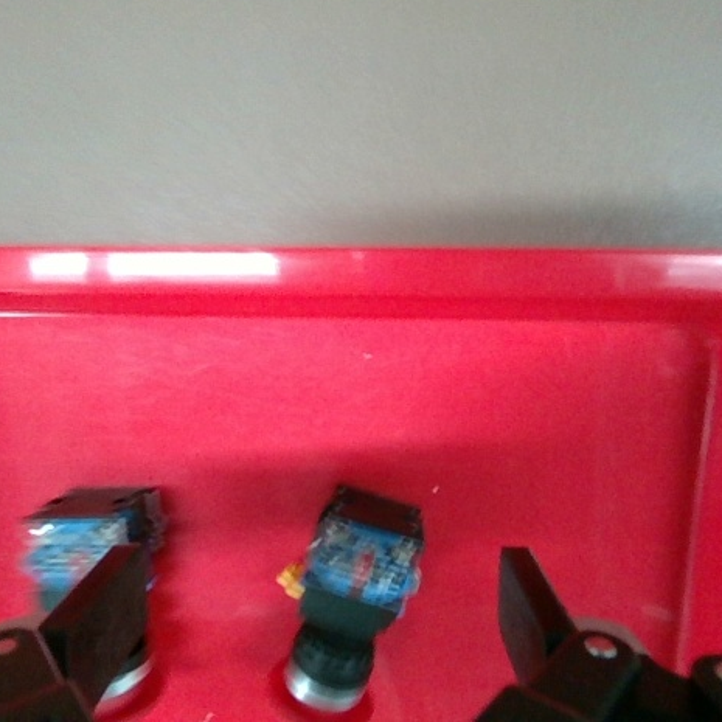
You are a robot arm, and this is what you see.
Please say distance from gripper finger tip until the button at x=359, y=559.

26mm

